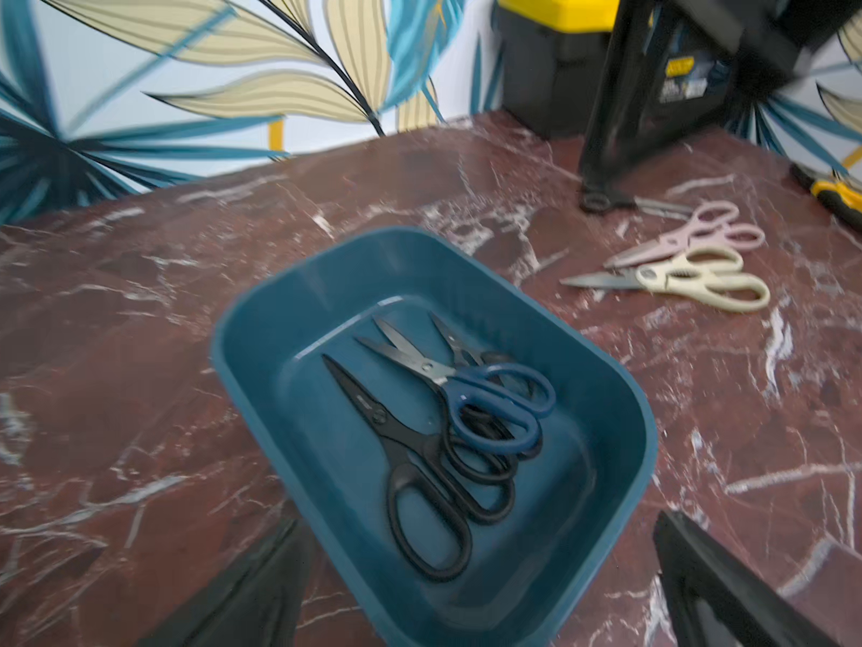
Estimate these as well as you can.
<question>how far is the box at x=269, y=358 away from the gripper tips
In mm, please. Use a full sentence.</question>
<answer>From the fingertips, the distance to the box at x=269, y=358 comes to 222 millimeters.</answer>
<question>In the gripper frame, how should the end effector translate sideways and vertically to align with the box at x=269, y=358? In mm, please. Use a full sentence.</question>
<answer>To line the gripper up with the box at x=269, y=358 in its own frame, it should move 151 millimeters to the left and 50 millimeters down.</answer>
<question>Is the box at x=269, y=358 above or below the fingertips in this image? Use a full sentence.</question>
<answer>The box at x=269, y=358 appears above the fingertips in the image.</answer>
